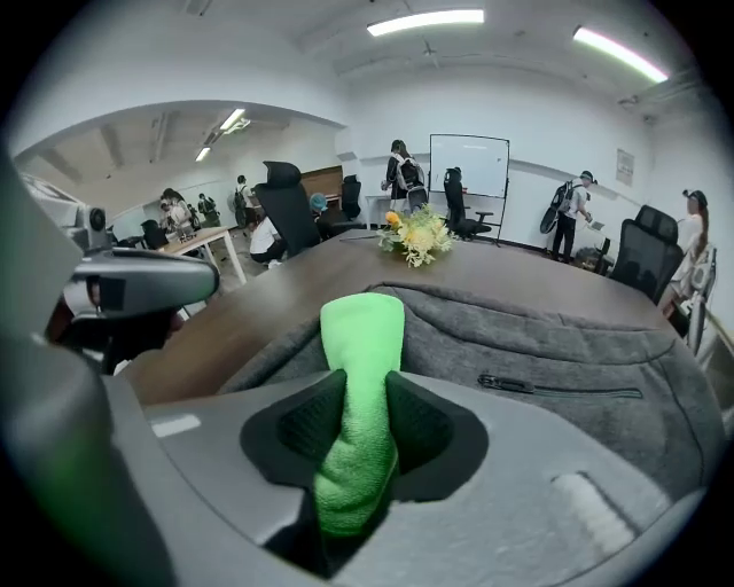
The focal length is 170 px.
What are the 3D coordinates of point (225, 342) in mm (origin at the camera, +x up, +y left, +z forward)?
(-78, 201, 200)

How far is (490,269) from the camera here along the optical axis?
0.339 metres

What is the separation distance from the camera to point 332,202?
3.669m

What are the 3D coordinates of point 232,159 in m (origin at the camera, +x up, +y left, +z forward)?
(4.324, 4.588, 4.213)

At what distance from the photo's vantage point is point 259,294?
305 mm

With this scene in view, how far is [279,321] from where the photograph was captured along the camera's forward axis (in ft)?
0.779

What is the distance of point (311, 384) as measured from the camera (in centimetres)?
8.0

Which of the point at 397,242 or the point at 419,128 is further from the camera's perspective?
the point at 419,128

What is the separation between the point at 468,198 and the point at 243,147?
20.901 ft

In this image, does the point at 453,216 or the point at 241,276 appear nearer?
the point at 241,276

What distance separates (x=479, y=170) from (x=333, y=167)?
287.7 centimetres

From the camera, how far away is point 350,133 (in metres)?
2.579

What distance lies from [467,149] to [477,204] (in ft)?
2.924

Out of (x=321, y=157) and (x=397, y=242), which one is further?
(x=321, y=157)

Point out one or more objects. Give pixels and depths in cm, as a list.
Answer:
- green cloth (362, 343): 10.5 cm

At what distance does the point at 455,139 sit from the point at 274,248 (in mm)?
3041

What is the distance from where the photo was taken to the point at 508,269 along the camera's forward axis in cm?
33.5

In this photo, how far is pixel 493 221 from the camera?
95.45 inches
